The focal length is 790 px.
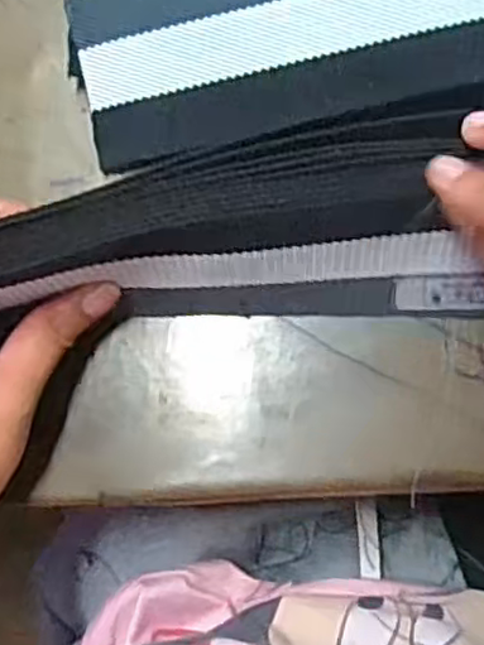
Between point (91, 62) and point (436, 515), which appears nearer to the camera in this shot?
point (91, 62)

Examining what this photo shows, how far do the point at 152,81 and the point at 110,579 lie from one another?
0.261 meters

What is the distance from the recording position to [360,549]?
0.410 m

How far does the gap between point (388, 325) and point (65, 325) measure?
129mm

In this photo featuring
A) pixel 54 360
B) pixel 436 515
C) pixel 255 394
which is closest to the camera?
pixel 54 360

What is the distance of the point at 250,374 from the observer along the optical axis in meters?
0.336

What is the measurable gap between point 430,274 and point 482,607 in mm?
166

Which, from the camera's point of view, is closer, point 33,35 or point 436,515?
point 33,35

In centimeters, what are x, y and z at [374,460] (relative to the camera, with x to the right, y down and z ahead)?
(5.4, 5.6, 32.4)

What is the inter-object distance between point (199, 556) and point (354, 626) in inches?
4.18

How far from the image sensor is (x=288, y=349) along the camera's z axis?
0.334 m

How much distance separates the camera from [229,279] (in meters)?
0.320

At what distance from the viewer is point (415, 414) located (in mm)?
322

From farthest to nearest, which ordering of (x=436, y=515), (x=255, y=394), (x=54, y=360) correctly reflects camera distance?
(x=436, y=515) → (x=255, y=394) → (x=54, y=360)

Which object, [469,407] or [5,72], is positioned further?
[5,72]

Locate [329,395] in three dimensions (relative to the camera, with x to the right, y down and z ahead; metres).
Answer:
(0.037, 0.030, 0.331)

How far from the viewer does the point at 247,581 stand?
416 millimetres

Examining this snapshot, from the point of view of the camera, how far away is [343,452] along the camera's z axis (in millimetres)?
327

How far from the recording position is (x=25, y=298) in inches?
11.92

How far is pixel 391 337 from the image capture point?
32.6cm

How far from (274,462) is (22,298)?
0.121 m

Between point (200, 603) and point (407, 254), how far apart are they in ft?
0.685

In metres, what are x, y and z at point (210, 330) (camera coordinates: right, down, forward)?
(-0.013, 0.003, 0.337)
